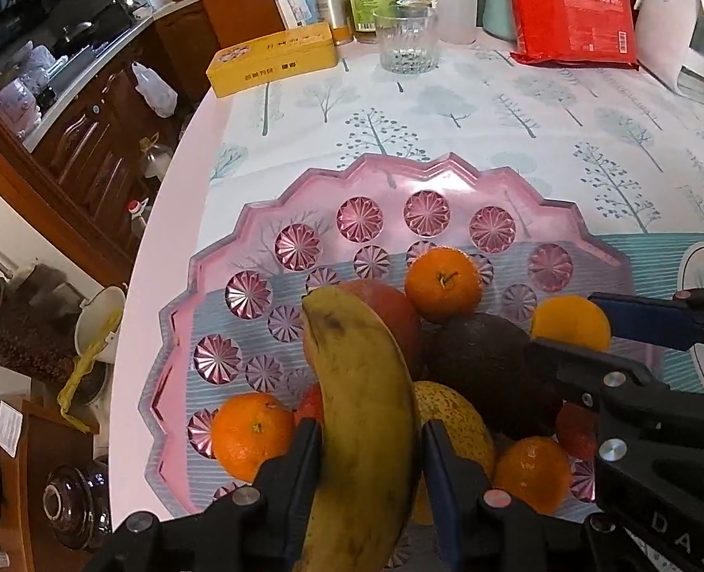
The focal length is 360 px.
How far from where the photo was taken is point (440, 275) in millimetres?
191

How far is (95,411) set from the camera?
3.398 feet

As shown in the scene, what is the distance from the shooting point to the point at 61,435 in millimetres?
785

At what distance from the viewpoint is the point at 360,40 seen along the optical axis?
0.497 meters

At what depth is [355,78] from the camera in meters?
0.424

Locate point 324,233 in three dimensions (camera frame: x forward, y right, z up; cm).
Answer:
(23.1, -1.8, 3.4)

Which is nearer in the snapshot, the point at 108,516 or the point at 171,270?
the point at 171,270

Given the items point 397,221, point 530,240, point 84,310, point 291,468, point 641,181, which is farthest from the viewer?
point 84,310

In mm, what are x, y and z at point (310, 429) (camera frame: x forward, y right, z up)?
(105, -13, -44)

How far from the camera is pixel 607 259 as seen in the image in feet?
0.551

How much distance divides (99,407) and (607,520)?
4.767ft

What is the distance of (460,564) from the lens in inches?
2.22

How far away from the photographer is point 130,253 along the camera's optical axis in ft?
3.918

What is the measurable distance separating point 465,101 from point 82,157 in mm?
1268

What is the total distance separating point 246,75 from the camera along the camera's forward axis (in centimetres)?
44.1

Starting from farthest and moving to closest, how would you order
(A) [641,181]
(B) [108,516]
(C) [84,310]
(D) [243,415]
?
(C) [84,310]
(B) [108,516]
(A) [641,181]
(D) [243,415]

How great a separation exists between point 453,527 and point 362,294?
0.131 m

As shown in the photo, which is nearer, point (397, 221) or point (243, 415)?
point (243, 415)

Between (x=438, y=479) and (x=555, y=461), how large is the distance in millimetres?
88

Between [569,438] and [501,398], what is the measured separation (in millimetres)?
39

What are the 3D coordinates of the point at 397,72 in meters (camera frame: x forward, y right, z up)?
(0.418, 0.056, 0.287)

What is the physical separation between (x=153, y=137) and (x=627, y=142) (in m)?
1.623

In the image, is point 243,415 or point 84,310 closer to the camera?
point 243,415
